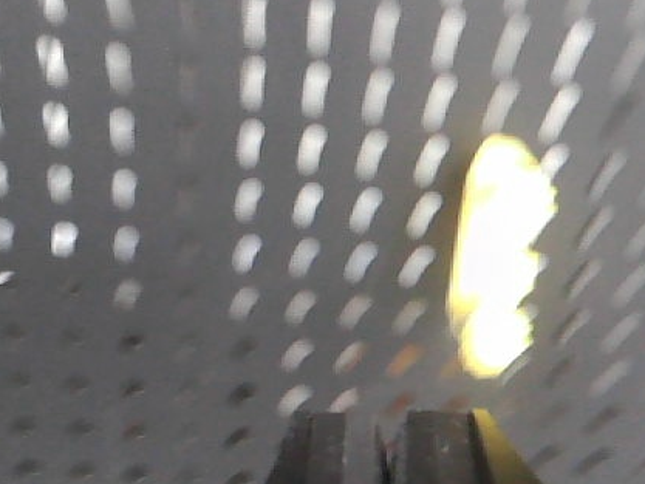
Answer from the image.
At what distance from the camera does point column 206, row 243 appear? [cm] 21.2 cm
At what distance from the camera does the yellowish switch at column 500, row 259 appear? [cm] 17.7 cm
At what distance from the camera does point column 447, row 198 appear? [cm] 20.3 cm
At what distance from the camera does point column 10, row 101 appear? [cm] 19.3 cm
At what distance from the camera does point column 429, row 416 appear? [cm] 10.5 cm
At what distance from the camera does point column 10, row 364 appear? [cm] 22.7 cm
